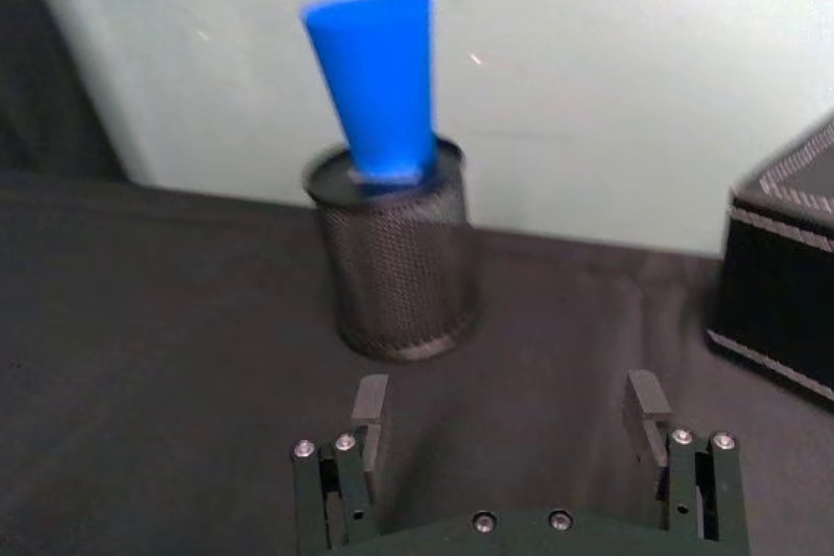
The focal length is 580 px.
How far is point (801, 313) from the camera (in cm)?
24.5
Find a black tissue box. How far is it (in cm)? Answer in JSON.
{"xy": [825, 300], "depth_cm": 23.4}
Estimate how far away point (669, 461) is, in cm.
13.6
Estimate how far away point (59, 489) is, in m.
0.267
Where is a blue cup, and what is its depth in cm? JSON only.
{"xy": [370, 37], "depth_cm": 25.4}
